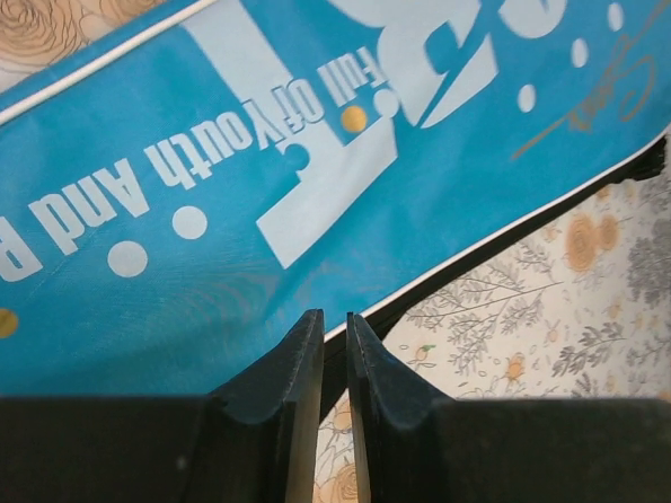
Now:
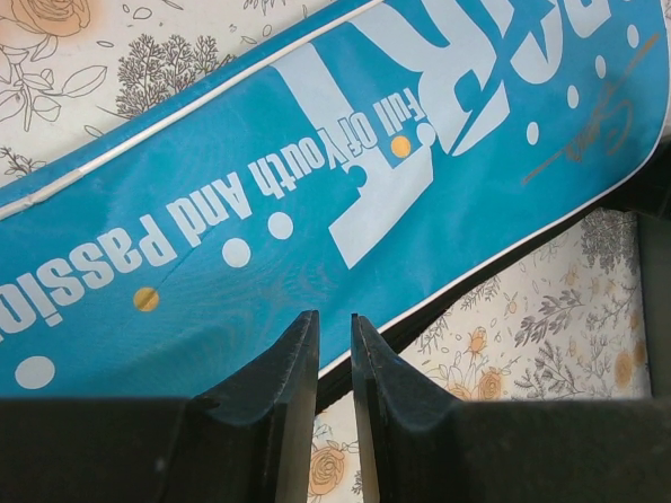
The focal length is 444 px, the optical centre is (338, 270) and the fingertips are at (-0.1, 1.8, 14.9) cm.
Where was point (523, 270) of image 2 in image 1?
[567, 298]
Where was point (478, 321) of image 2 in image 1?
[518, 347]
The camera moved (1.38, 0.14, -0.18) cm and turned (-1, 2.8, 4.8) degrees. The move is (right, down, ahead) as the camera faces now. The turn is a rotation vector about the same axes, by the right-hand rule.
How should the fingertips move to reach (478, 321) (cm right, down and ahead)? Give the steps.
Match in image 1: (518, 347)
Lens distortion: small
Without the rotation = (518, 347) rotated by (1, -2.8, -4.8) degrees = (498, 324)
Disparity in x = 498 - 478 = 20 px
Pixels from centre = 498 - 338 = 160 px
Depth = (focal length * move right - pixels from centre * move ahead) / disparity = (444 * 1.38 - 160 * (-0.18)) / 20 = (612.72 - (-28.8)) / 20 = 641.52 / 20 = 32.1 cm
Right of the camera = (x - centre x) * depth / focal length = (478 - 338) * 32.1 / 444 = 10.1 cm
Down from the camera = (y - centre y) * depth / focal length = (321 - 270) * 32.1 / 444 = 3.7 cm
Offset = (right, down, depth) - fingertips = (10.1, 3.7, 32.1) - (-0.1, 1.8, 14.9) = (10.2, 1.9, 17.2) cm
Is that point where the fingertips would close? no
